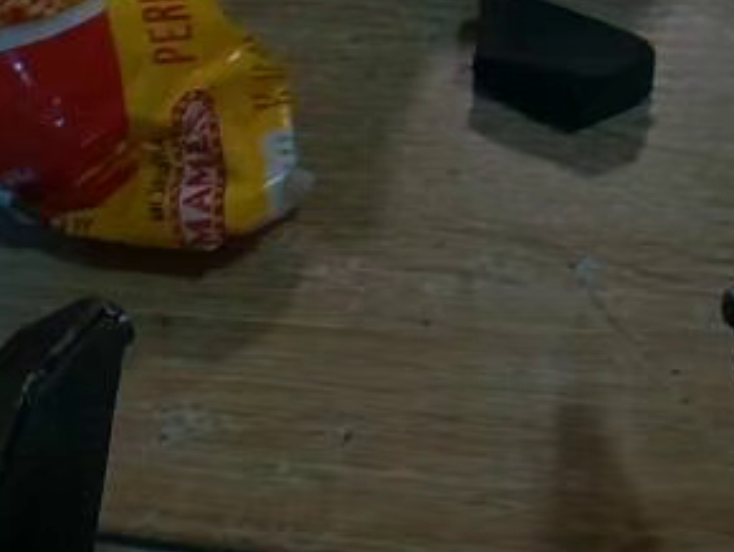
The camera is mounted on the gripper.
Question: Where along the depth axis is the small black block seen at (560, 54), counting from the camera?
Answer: About 17.2 cm.

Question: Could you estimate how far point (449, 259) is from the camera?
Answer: About 16.6 cm.

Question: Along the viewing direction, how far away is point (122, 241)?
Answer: About 16.3 cm.

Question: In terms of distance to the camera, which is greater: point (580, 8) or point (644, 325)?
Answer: Point (580, 8).

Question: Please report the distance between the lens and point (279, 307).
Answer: About 16.5 cm.

